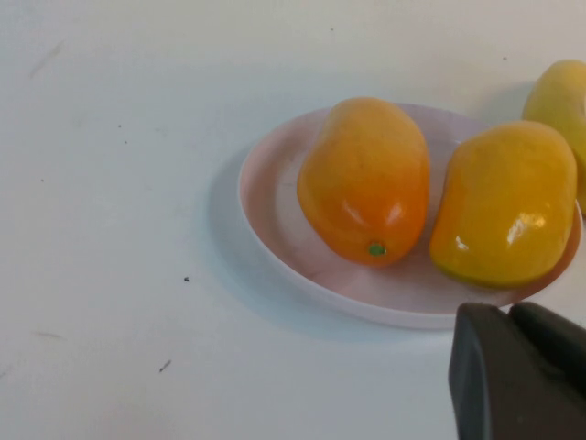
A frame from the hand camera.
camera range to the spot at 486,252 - 25.0 cm
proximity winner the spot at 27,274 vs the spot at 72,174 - the spot at 27,274
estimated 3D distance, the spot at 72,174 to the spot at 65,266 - 8.1 cm
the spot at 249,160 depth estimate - 33.4 cm
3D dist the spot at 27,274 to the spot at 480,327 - 25.0 cm
